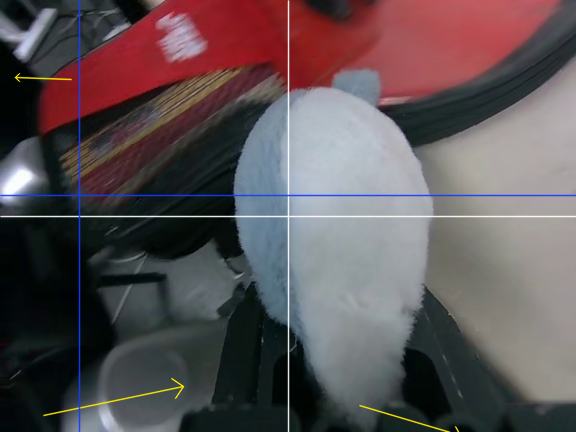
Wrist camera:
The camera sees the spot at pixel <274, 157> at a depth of 6.4 cm.
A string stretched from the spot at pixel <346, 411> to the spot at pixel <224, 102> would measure 12.3 cm.
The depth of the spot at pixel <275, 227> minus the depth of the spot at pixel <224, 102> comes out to -8.2 cm.
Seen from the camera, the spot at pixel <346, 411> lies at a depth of 5.6 cm.
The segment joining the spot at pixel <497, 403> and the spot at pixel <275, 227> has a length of 4.5 cm.
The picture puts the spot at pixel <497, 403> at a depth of 5.5 cm.
